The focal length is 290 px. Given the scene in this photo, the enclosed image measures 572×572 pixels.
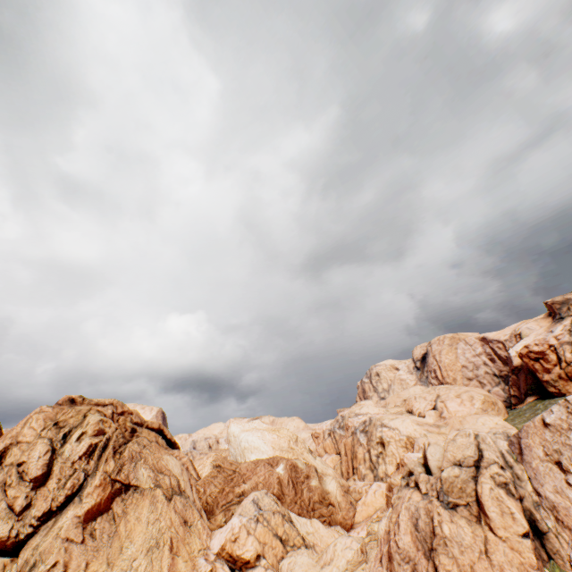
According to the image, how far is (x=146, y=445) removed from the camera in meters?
38.8

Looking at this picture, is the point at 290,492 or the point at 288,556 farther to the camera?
the point at 290,492

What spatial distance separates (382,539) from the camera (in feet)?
71.7

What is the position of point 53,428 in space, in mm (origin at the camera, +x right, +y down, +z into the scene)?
(-26940, 16495, 33094)

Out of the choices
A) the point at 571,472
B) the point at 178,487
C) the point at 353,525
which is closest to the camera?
the point at 571,472

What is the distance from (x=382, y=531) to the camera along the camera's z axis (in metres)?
22.3

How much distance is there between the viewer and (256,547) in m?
32.5

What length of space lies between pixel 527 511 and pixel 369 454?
168ft

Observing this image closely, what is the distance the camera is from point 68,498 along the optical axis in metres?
29.2

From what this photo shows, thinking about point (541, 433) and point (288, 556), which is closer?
point (541, 433)

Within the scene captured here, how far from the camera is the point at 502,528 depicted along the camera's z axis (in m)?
16.1

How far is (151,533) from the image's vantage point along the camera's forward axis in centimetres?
3045

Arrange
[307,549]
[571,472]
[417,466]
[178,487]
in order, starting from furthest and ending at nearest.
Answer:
[178,487] > [307,549] > [417,466] > [571,472]

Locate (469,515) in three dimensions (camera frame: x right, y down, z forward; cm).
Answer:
(1182, 1475, 1841)

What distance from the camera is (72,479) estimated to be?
1173 inches

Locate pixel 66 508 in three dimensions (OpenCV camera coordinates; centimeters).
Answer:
(-2206, 2242, 2875)

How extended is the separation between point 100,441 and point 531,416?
252 ft

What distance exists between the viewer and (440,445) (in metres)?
23.7

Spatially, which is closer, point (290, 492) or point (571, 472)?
point (571, 472)

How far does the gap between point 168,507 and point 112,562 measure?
663cm

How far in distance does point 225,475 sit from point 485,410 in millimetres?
58977

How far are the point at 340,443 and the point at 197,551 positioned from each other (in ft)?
165

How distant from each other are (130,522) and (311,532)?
23.4 meters
